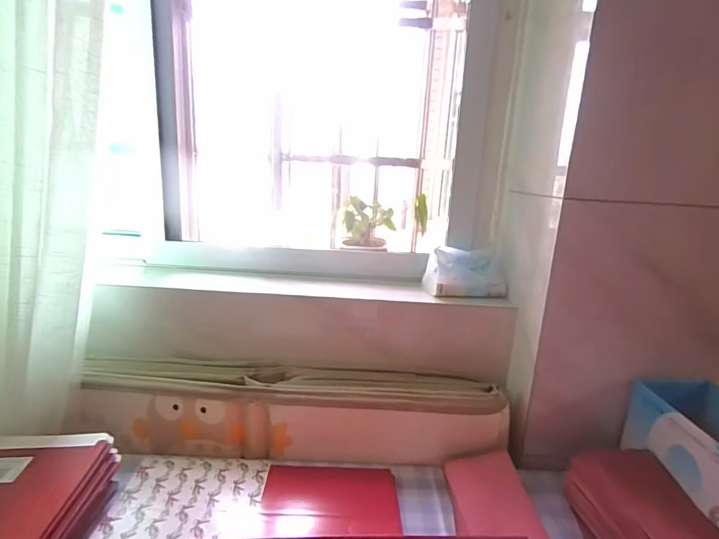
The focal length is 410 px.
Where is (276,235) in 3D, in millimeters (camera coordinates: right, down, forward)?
(-216, -87, 1064)

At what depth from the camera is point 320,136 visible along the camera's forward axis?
1.07m

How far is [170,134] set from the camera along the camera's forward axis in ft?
2.54

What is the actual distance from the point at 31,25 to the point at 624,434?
3.140ft

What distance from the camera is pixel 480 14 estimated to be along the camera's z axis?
70.0 cm

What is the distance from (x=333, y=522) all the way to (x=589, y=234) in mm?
500

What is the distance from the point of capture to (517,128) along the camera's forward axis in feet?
2.38

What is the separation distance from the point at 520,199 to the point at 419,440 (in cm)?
42.2

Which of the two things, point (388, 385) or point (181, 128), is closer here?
point (388, 385)

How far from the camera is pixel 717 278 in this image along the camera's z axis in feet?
1.89

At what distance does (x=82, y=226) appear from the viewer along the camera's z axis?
567 mm

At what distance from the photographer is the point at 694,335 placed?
60.2cm

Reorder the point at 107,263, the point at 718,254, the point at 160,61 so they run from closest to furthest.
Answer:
1. the point at 718,254
2. the point at 107,263
3. the point at 160,61

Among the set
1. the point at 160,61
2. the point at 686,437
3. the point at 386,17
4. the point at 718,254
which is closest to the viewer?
the point at 686,437

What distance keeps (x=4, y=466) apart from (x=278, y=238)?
2.281ft

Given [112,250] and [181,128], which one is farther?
[181,128]

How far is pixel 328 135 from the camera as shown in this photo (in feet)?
3.53

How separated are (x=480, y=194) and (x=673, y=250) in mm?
319

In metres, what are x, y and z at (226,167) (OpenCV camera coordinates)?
(-0.320, -0.244, 0.988)

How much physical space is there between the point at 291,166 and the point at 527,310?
68.6 cm

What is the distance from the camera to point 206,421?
0.62 meters

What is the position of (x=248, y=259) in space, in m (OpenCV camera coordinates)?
(-0.241, -0.022, 0.890)

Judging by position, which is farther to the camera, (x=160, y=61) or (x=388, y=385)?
(x=160, y=61)
